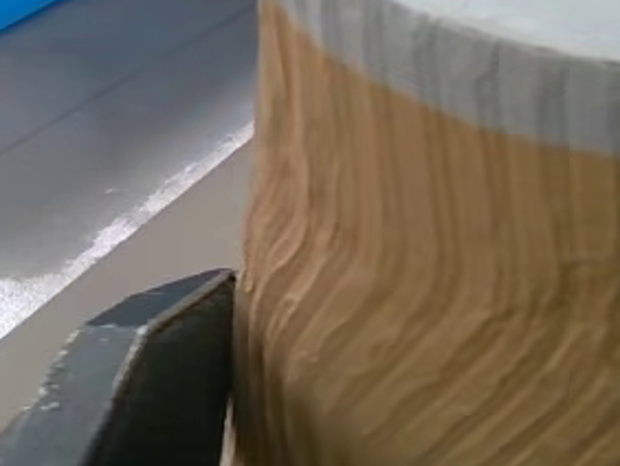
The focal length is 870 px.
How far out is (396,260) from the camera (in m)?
0.067

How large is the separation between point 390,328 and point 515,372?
1.0cm

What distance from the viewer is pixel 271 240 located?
0.251 ft

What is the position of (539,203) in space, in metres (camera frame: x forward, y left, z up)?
(0.059, -0.016, 0.002)

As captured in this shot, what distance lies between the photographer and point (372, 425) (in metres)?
0.072

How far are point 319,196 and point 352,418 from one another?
0.019 meters

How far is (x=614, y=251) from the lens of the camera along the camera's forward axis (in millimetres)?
59

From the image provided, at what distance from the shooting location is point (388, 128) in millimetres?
63

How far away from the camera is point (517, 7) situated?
70mm

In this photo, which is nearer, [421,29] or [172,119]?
[421,29]

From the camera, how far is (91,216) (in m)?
0.171

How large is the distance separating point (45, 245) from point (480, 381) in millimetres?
115

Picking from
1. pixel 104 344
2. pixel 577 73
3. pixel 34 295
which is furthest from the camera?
pixel 34 295

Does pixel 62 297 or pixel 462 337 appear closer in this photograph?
pixel 462 337

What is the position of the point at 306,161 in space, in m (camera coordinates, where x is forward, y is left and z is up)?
(0.071, 0.000, 0.006)

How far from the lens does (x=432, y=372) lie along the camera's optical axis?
68mm

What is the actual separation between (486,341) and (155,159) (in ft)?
0.432

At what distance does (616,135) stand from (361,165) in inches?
0.77

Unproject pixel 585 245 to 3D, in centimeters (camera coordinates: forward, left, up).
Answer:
(6.0, -1.9, -0.1)

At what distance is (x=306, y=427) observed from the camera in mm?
78

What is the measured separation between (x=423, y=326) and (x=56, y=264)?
10.7cm

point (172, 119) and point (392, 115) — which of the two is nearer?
point (392, 115)

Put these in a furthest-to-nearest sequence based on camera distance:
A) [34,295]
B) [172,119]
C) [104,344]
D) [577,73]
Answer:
[172,119] > [34,295] > [104,344] > [577,73]
